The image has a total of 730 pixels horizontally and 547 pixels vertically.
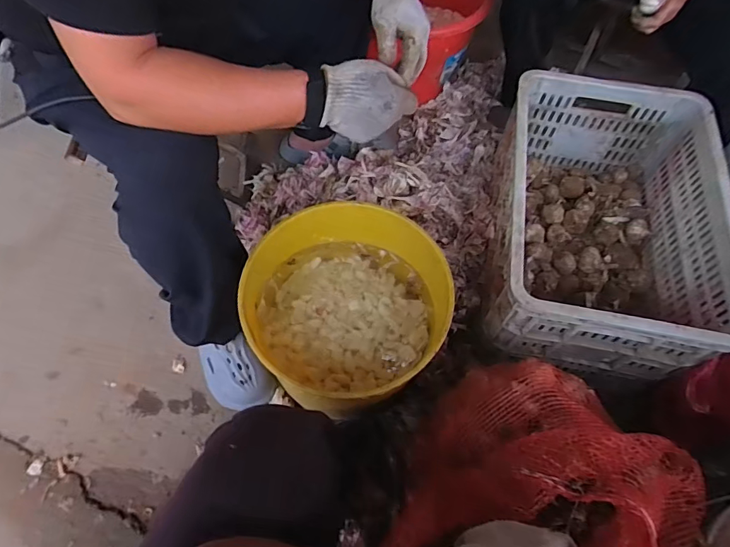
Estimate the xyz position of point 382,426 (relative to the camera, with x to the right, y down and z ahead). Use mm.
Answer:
(32, 285, 885)

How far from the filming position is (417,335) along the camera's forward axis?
0.83 m

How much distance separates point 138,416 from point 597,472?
77.2 centimetres

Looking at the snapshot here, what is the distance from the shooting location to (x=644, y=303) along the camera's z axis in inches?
40.19

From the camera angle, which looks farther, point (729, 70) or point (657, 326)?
point (729, 70)

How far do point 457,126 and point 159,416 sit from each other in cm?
91.9

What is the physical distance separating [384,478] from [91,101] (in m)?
0.70

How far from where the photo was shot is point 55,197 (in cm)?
107.6

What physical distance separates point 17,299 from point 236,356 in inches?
19.55

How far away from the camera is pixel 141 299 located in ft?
3.22

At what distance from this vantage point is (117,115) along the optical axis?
1.837 ft

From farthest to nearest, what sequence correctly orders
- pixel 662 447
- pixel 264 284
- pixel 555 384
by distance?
pixel 264 284
pixel 555 384
pixel 662 447

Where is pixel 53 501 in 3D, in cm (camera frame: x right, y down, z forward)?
(-52.7, 38.7, 78.9)

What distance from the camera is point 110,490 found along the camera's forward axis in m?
0.81

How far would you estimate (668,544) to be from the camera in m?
0.57

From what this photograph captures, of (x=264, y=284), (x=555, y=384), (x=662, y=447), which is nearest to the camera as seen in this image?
(x=662, y=447)

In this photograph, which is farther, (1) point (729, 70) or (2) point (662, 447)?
(1) point (729, 70)

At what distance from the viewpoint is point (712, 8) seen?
116.4 centimetres

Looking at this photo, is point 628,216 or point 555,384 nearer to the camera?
point 555,384

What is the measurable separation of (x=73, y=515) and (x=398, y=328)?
0.63 metres

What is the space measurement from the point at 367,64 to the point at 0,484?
35.78 inches

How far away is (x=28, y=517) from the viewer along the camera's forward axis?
2.538ft

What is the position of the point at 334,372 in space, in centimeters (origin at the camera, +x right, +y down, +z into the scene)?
(-5.1, 16.2, 77.6)
